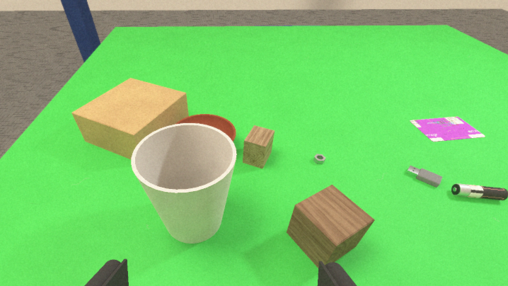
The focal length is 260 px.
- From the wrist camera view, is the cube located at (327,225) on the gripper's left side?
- nope
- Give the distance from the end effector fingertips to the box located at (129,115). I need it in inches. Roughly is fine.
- about 10 in
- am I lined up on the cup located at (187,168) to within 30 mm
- nope
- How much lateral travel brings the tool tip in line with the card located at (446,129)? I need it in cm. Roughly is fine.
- 33 cm right
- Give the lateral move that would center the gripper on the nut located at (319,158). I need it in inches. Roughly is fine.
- 5 in right
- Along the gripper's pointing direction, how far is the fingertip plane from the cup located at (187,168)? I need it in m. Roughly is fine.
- about 0.14 m
